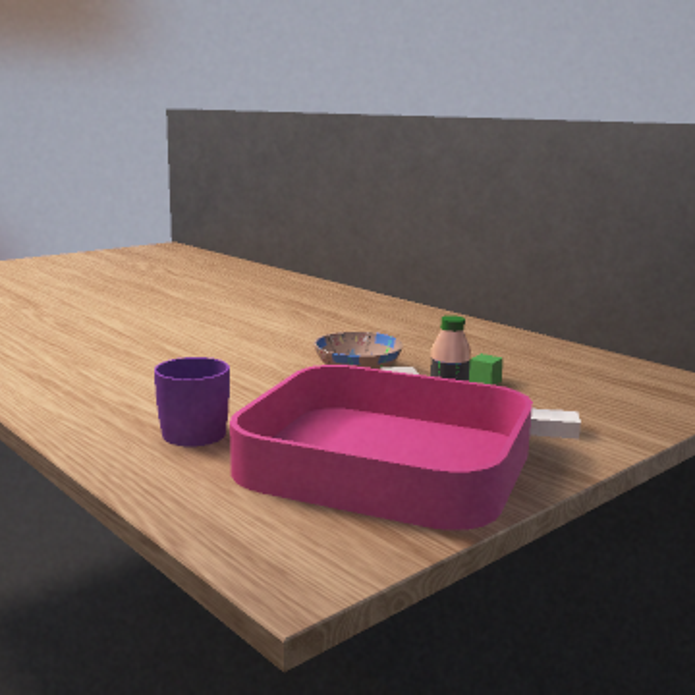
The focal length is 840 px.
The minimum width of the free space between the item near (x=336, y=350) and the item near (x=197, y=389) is 22 cm.
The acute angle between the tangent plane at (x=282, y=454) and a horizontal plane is 89 degrees.
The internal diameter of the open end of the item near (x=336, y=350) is 13 cm.
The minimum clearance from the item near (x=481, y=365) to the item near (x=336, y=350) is 10 cm.
